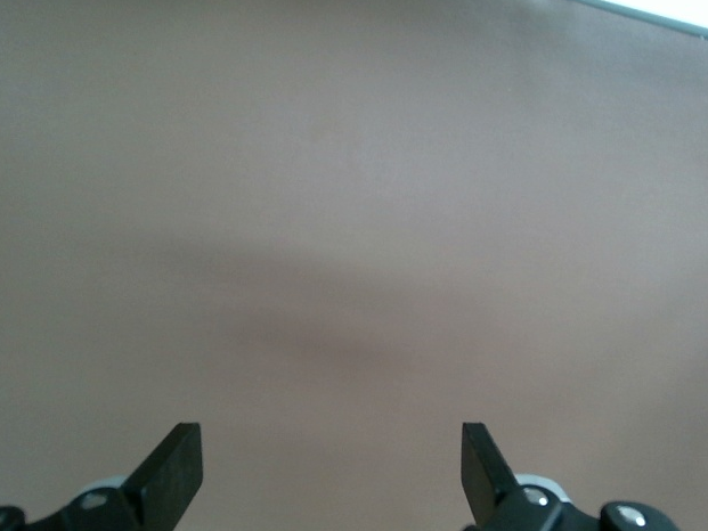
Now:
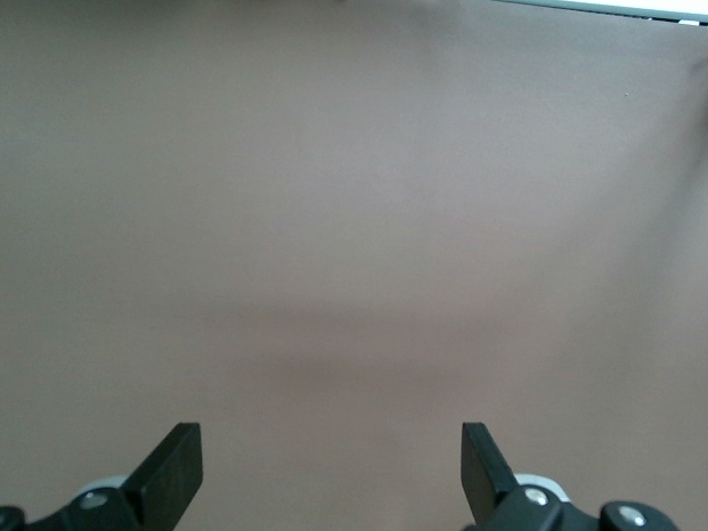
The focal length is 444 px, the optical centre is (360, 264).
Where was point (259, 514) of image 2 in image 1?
out of view
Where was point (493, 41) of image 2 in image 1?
[605, 65]
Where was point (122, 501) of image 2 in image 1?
on the gripper
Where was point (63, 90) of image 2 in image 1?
[46, 47]
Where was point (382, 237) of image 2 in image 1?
[436, 288]
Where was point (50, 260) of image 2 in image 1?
[9, 267]
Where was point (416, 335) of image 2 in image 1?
[459, 408]
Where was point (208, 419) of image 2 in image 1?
hidden
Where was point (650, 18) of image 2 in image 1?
out of view
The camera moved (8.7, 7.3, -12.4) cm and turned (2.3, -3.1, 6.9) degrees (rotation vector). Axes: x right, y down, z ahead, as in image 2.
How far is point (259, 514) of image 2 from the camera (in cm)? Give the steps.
Same point in image 1: out of view, so can't triangulate
Depth ≈ 66.0 cm
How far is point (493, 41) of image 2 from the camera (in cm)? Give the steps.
Same point in image 1: (605, 65)
Lens distortion: small
Without the rotation = (605, 65) rotated by (-2.3, 3.1, -6.9) degrees = (607, 51)
Disparity in x = 607 - 493 = 114 px
Pixels from centre = 607 - 360 = 247 px
Depth = (focal length × move right - pixels from centre × move ahead) / disparity = (444 × 8.7 - 247 × (-12.4)) / 114 = (3862.8 - (-3062.8)) / 114 = 6925.6 / 114 = 60.8 cm
